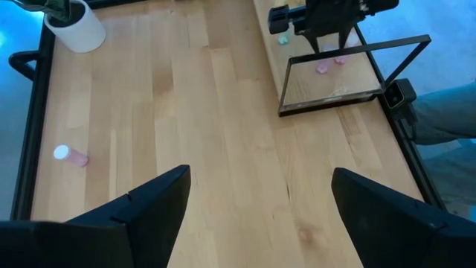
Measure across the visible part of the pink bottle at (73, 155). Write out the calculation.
True size ~ 6.2 cm
Opposite edges: (54, 150), (88, 160)
Size in the image = sqrt((88 - 54)**2 + (160 - 150)**2) = 35 px
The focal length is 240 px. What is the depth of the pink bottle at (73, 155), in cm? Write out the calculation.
Distance = focal length * true size / size in the image = 240 * 6.2 / 35 = 42.5 cm
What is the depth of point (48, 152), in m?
0.493
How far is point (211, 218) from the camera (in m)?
0.431
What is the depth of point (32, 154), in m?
0.478
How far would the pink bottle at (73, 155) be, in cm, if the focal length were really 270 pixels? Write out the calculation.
Distance = focal length * true size / size in the image = 270 * 6.2 / 35 = 47.8 cm
